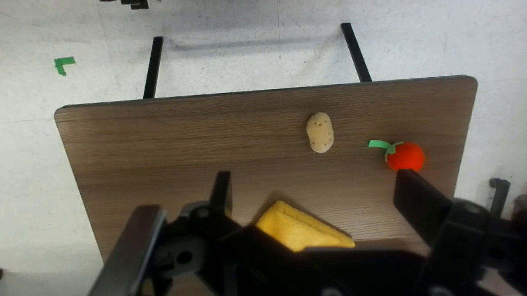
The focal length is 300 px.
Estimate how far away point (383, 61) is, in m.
1.117
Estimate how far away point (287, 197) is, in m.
0.512
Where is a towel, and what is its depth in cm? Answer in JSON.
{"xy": [300, 230], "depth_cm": 51.6}
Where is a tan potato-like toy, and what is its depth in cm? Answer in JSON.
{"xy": [320, 132], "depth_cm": 43.2}
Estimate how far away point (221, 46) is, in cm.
108.5
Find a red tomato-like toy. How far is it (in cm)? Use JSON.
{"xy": [406, 157], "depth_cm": 44.9}
